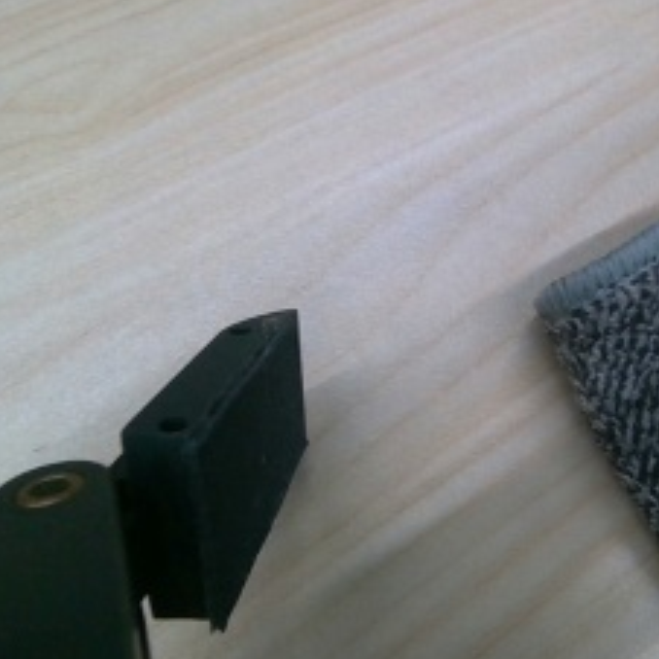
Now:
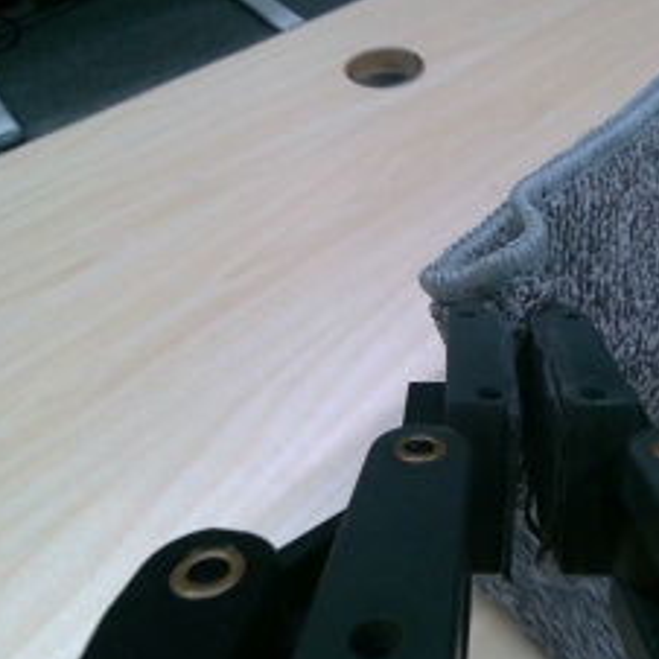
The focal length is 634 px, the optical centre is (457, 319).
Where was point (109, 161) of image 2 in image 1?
out of view
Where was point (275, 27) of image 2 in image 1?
out of view
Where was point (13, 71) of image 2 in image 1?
out of view
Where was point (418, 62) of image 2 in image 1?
out of view
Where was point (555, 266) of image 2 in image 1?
moved
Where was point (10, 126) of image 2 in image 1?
out of view
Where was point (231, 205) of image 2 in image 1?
out of view
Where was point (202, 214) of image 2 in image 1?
out of view
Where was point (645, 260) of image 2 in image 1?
moved
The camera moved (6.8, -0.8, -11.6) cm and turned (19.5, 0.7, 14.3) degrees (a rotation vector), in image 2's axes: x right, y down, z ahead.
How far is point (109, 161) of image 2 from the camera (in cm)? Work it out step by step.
Match in image 1: out of view, so can't triangulate
Estimated depth ≈ 33.7 cm
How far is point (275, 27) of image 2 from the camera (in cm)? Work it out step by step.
Match in image 1: out of view, so can't triangulate
Estimated depth ≈ 170.4 cm
